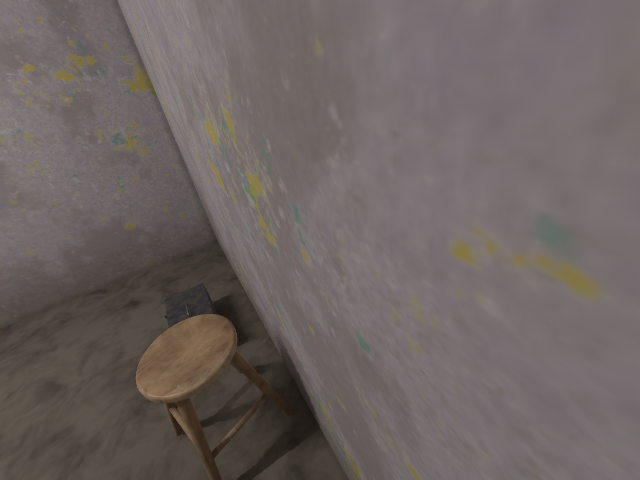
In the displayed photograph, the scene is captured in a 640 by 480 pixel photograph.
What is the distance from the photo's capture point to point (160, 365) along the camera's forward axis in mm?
806

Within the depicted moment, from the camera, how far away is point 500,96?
90mm

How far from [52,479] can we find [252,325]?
87.8 centimetres

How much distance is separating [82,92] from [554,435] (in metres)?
2.241

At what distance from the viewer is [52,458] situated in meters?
1.064

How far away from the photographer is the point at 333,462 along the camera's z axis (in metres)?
0.915

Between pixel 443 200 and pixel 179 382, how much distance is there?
2.825 ft

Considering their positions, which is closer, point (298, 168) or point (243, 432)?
point (298, 168)

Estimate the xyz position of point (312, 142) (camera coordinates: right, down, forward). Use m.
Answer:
(-0.006, -0.075, 0.213)

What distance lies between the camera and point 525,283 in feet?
0.354

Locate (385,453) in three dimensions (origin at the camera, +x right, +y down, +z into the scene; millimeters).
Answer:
(90, 294, 380)

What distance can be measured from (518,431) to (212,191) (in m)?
1.079

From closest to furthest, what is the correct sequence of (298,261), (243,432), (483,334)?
(483,334) → (298,261) → (243,432)

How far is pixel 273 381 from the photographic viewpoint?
3.905 ft

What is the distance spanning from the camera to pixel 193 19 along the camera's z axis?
364 millimetres

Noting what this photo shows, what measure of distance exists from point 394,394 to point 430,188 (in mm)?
224

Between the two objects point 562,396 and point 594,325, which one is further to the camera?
point 562,396

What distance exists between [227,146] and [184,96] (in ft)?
1.151

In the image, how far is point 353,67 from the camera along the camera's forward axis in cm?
14.3

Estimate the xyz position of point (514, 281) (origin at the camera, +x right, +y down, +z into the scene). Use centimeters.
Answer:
(7.9, 1.7, 11.2)

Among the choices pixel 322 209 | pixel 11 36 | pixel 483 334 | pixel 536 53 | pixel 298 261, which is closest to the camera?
pixel 536 53

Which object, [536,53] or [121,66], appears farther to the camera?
[121,66]

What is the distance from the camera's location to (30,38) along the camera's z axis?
54.81 inches
